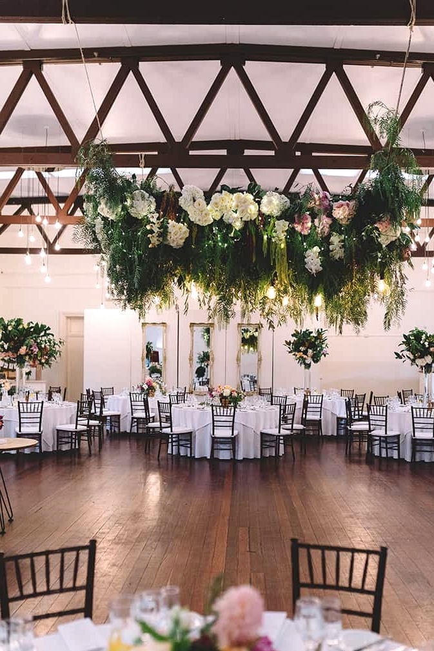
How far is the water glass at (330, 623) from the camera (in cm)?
194.1
